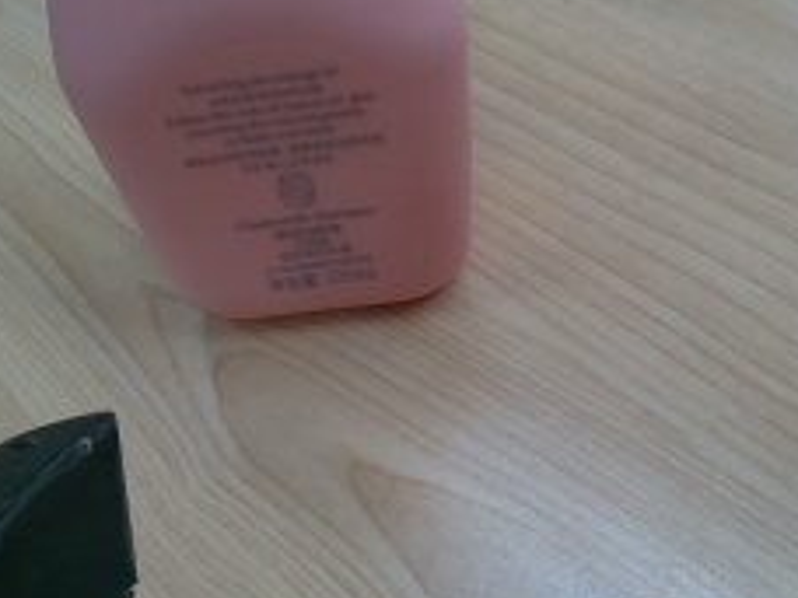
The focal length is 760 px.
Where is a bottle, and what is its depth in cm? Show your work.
Pixel: (264, 85)
Opposite edges: (92, 145), (470, 145)
Apparent size = 470 - 92 = 378 px
Physical size ≈ 6.6 cm
Distance from the camera = focal length × physical size / apparent size = 760 × 6.6 / 378 = 13.3 cm
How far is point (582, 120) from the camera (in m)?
0.206
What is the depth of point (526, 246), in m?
0.184
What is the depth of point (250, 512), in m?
0.152
